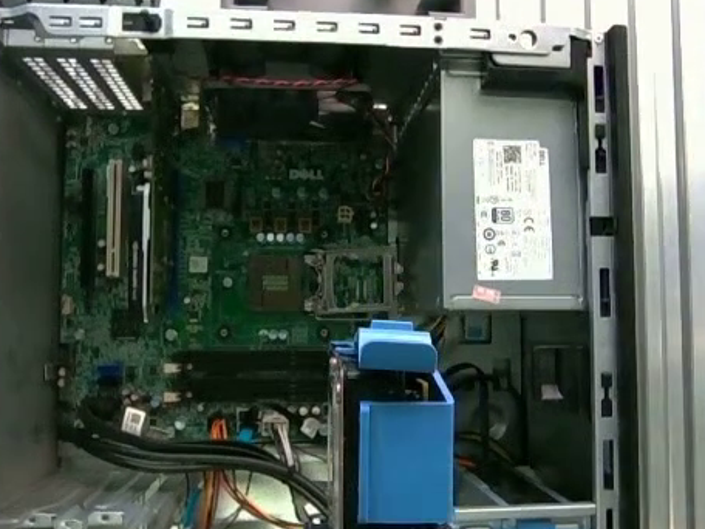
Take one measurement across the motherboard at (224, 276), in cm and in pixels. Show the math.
True span: about 24.8 cm
Edges: (61, 273), (398, 281)
Span in the image = sqrt((398 - 61)^2 + (281 - 273)^2) = 337 px
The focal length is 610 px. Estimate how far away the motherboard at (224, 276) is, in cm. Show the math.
Depth = focal length * true span / span in the image = 610 * 24.8 / 337 = 44.9 cm
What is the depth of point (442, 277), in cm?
33.3
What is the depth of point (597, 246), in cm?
32.8
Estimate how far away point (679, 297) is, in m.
0.506
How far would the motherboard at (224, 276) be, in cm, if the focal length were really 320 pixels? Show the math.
Depth = focal length * true span / span in the image = 320 * 24.8 / 337 = 23.5 cm
